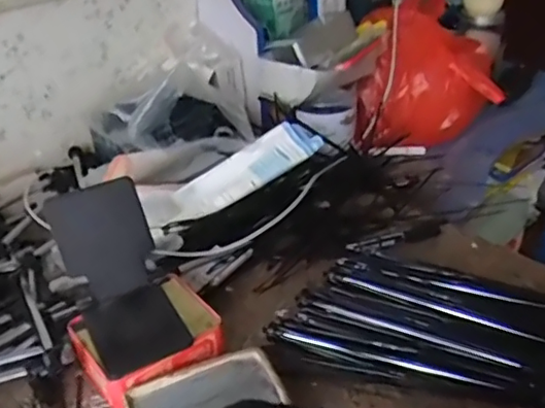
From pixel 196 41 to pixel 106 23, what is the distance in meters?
0.148

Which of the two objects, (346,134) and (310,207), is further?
(346,134)

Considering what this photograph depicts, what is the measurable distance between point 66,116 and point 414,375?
597mm

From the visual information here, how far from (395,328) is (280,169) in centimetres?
27.4

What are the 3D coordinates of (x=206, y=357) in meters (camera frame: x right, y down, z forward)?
(-0.061, 0.143, 0.549)

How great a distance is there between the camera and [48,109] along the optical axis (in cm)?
83.4

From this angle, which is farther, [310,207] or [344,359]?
[310,207]

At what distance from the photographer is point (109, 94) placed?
90.1 centimetres

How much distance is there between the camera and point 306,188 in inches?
30.99

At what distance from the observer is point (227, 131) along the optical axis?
30.41 inches

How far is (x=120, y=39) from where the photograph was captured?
862 mm

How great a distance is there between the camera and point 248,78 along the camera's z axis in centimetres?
92.4

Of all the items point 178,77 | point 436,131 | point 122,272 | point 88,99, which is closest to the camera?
point 122,272

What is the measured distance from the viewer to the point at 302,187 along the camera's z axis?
0.791 metres

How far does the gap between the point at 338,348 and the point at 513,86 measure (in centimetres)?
92.2

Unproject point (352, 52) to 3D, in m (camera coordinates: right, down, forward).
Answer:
(0.116, -0.217, 0.865)

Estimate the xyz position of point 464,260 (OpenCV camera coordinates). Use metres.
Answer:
(0.222, 0.066, 0.680)

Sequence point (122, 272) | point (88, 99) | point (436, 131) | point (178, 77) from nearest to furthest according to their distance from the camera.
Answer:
point (122, 272) < point (178, 77) < point (88, 99) < point (436, 131)

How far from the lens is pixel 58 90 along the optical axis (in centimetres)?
83.2

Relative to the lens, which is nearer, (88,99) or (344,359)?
(344,359)

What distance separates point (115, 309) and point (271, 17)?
1.774ft

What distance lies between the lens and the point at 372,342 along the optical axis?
1.865ft

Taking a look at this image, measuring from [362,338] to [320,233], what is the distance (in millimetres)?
189
